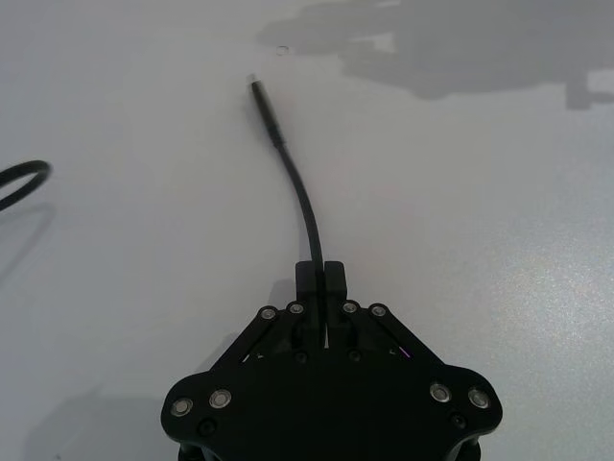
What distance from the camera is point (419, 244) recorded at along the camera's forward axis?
0.181m

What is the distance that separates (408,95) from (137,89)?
0.162 m

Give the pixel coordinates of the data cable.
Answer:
(297, 183)

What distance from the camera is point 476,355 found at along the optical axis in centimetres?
16.1

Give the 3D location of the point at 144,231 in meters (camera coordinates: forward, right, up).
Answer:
(0.198, -0.085, 0.000)

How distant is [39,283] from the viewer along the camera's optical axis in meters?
0.192

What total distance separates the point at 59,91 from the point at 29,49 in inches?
1.86

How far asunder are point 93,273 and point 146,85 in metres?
0.118

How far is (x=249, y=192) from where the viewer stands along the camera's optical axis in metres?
0.199

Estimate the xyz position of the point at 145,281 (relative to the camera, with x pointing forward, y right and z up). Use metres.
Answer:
(0.188, -0.080, -0.025)

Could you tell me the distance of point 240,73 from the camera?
8.97 inches

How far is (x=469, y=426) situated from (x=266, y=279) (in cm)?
11.1

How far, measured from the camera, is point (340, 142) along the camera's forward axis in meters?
0.205

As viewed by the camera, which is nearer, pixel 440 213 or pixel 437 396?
pixel 437 396

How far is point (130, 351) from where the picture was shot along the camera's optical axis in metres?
0.176

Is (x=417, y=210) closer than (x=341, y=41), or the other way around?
(x=417, y=210)

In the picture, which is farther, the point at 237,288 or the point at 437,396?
the point at 237,288

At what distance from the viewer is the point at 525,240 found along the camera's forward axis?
0.583 ft
